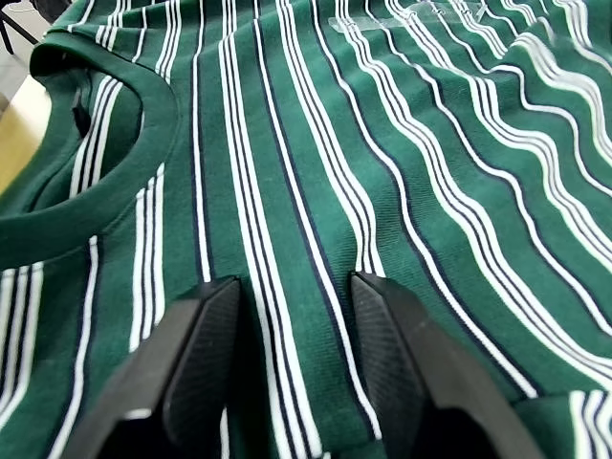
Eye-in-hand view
Between point (101,175) and point (267,302), which is further from where the shot was taken?
Answer: point (101,175)
depth of point (273,366)
(Unit: centimetres) Roughly is fine. Just the number.
Answer: 9
I need the actual distance from point (267,302) to the collar seen at (105,182), not the on-screen one. (Unit: centimetres) Roughly is fine. Just the number.
Answer: 8
Tell me whether point (217,190) is closer to the camera than point (438,345).
Answer: Nope
Distance of the collar seen at (105,182) from the lens (centimetres)? Roughly is fine. Just the number.
Answer: 11
the depth at point (486,293) (centimetres)? Roughly is fine. Just the number.
Answer: 10
